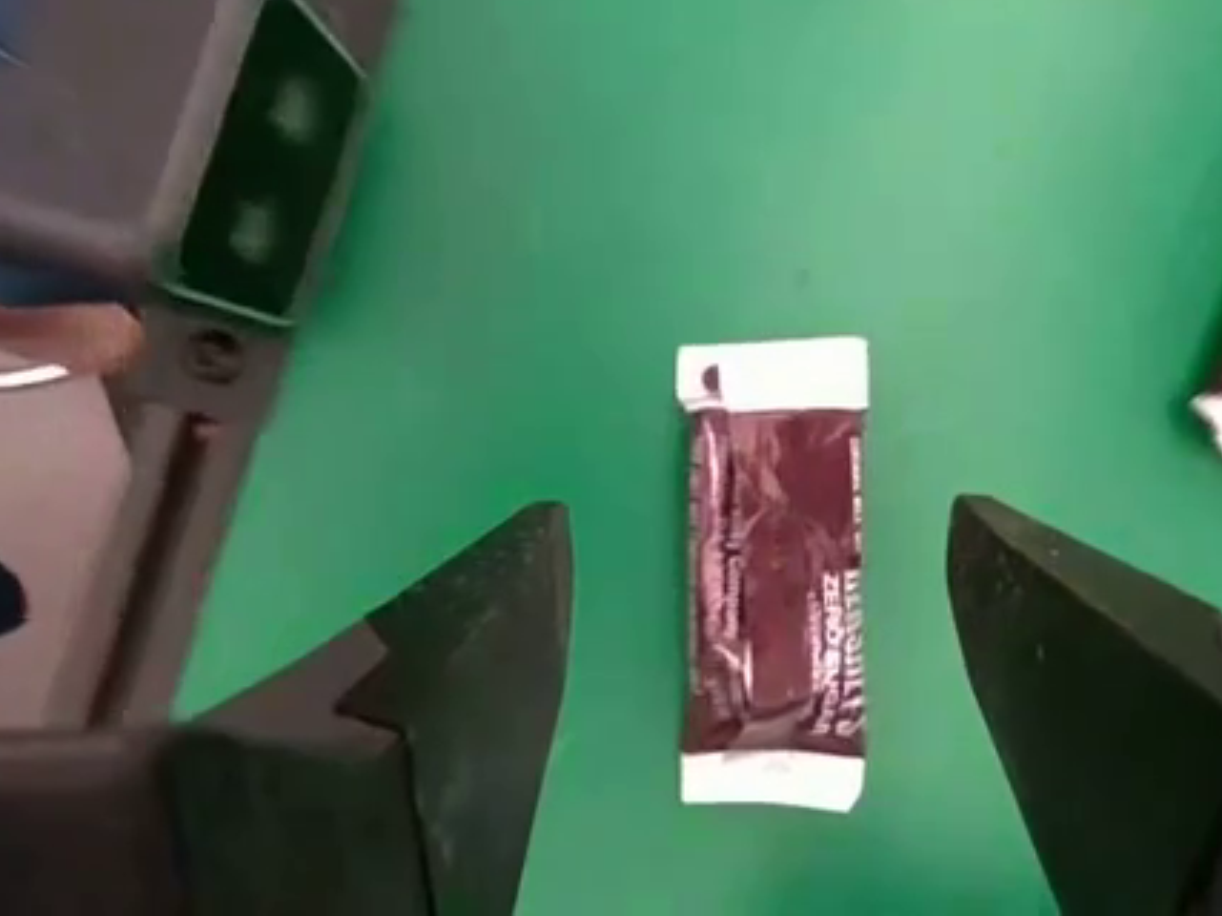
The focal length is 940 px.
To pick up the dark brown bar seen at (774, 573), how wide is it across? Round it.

3 cm

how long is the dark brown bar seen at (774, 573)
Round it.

8 cm

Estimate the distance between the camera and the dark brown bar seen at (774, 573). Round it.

15 cm

